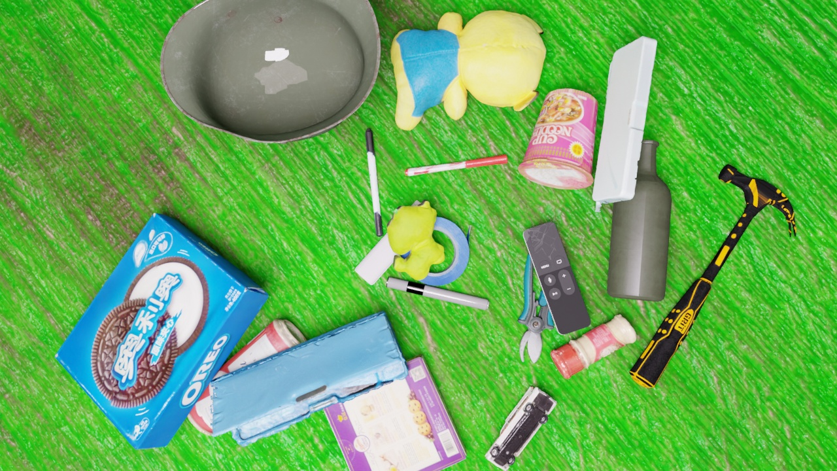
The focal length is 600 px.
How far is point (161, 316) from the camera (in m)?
0.749
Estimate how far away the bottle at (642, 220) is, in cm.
78.1
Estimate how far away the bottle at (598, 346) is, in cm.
78.5
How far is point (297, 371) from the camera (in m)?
0.667
